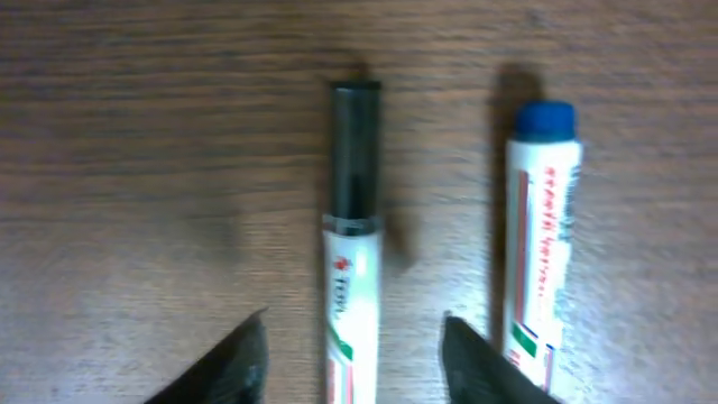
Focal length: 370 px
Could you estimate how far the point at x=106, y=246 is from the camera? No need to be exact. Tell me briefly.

115 mm or so.

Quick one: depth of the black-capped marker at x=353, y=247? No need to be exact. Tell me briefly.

Around 96 mm.

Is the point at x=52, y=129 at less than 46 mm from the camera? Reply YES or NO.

NO

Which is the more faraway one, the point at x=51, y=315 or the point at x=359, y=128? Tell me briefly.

The point at x=51, y=315 is further away.

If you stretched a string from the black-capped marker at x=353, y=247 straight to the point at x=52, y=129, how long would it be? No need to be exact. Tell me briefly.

Roughly 93 mm.

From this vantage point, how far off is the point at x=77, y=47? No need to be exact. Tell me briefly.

The depth is 97 mm.

